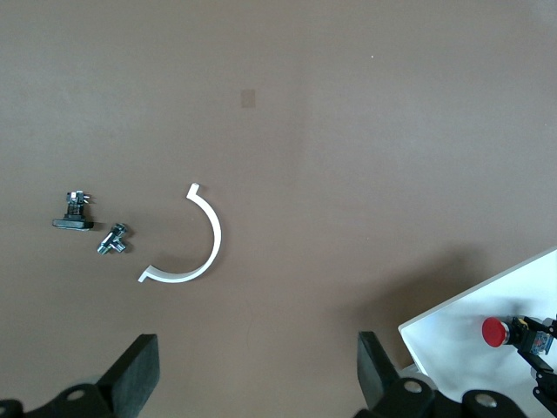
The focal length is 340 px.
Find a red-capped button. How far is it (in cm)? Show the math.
Location: (493, 331)
Opposite edges: (494, 317), (494, 347)
Span in pixels = 347 - 317 = 30 px
True span: about 3.8 cm
Distance from the camera = focal length * true span / span in pixels = 340 * 3.8 / 30 = 43.1 cm
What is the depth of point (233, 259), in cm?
59.8
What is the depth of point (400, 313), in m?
0.62
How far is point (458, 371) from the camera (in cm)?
47.6
